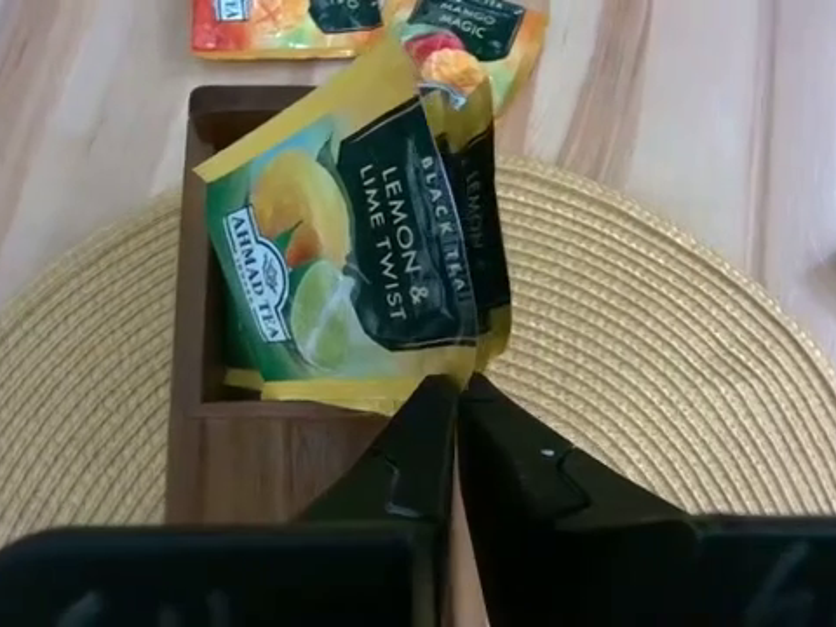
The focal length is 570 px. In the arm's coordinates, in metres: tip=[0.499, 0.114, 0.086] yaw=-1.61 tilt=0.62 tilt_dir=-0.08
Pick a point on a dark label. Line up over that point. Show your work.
Dark label: at (488, 35)
Going straight down, the gripper lands at: (432, 431)
Offset right in the picture ≈ 0.024 m
Offset up in the picture ≈ 0.157 m
Picture right, in the arm's axes = (cos(yaw), sin(yaw)) = (cos(-1.61), sin(-1.61)) = (-0.039, -0.999)
Picture up, in the arm's axes = (-sin(yaw), cos(yaw)) = (0.999, -0.039)
Move = offset right × picture right + offset up × picture up = 0.024 × (-0.039, -0.999) + 0.157 × (0.999, -0.039) = (0.156, -0.030) m
Goal = tip + move = (0.499, 0.114) + (0.156, -0.030) = (0.655, 0.084) m
Length of the move = √(0.156² + (-0.030)²) = 0.159 m
Lined up before the move (within 0.02 m)? 0.159 ≥ 0.02, so no
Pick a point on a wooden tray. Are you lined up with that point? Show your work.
Wooden tray: at (260, 451)
Going straight down, the gripper lands at: (432, 431)
Offset right in the picture ≈ -0.046 m
Offset up in the picture ≈ -0.009 m
Picture right, in the arm's axes = (cos(yaw), sin(yaw)) = (cos(-1.61), sin(-1.61)) = (-0.039, -0.999)
Picture up, in the arm's axes = (-sin(yaw), cos(yaw)) = (0.999, -0.039)
Move = offset right × picture right + offset up × picture up = -0.046 × (-0.039, -0.999) + (-0.009) × (0.999, -0.039) = (-0.007, 0.046) m
Goal = tip + move = (0.499, 0.114) + (-0.007, 0.046) = (0.492, 0.160) m
Length of the move = √((-0.007)² + 0.046²) = 0.047 m
Lined up (within 0.02 m)? 0.047 ≥ 0.02, so no
